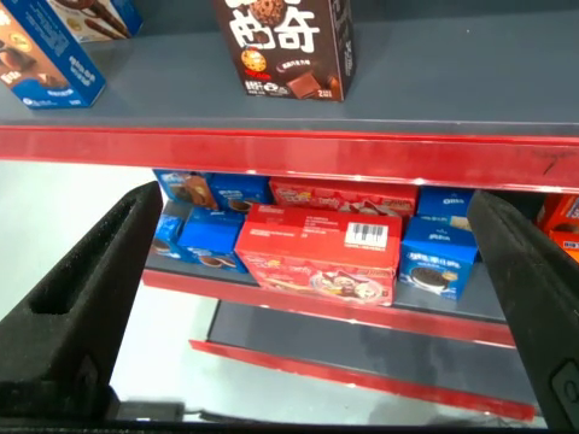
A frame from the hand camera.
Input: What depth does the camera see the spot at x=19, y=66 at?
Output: Approx. 14.4 inches
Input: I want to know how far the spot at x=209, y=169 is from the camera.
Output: Approx. 14.5 inches
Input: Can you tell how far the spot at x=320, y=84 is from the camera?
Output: Approx. 12.4 inches
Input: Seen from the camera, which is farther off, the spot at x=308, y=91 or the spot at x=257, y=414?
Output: The spot at x=257, y=414
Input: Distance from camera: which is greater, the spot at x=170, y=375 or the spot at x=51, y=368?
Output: The spot at x=170, y=375
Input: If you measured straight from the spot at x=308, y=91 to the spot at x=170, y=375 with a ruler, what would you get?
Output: Approx. 44.8 inches
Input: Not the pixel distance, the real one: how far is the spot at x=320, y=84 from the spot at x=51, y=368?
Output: Approx. 11.4 inches
